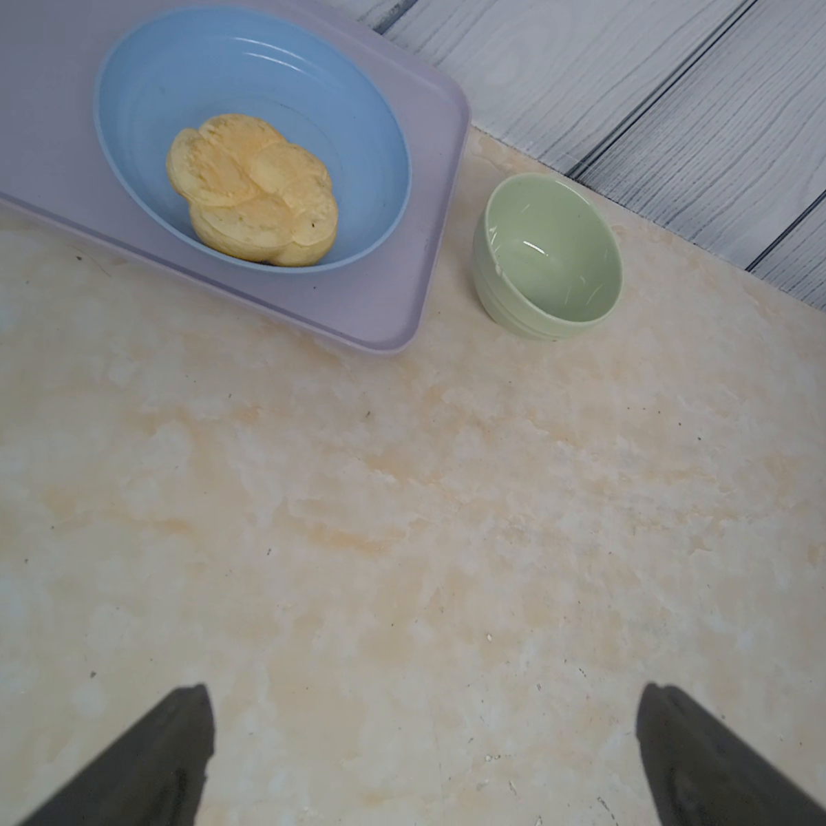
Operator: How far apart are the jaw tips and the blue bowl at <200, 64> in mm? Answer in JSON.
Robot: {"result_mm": 390}
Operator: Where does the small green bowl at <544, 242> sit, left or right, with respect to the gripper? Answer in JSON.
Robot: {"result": "right"}
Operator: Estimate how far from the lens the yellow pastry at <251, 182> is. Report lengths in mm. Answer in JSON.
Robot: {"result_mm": 279}
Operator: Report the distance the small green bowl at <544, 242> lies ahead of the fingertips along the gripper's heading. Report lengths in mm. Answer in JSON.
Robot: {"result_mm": 319}
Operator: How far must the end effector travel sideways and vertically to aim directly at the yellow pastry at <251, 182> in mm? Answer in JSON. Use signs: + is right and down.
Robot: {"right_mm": -95, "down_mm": -89}
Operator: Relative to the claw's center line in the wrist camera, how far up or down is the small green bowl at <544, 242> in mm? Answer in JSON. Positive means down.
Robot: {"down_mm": -50}
